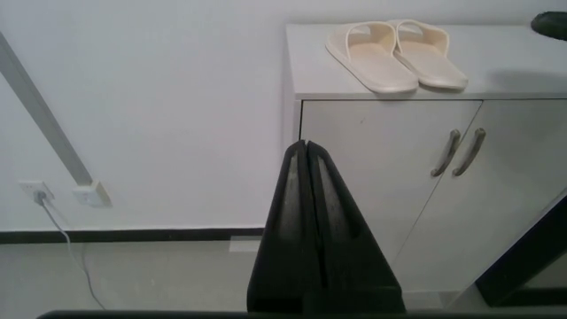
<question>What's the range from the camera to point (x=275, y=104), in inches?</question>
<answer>29.0 in</answer>
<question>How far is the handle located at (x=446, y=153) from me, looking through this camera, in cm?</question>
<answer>48.2 cm</answer>
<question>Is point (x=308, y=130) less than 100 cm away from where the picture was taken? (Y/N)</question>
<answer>Y</answer>
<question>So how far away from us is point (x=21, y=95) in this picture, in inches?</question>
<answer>26.2 in</answer>
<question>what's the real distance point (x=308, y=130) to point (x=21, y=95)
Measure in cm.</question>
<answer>69.7 cm</answer>
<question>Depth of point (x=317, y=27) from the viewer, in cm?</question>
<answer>59.8 cm</answer>
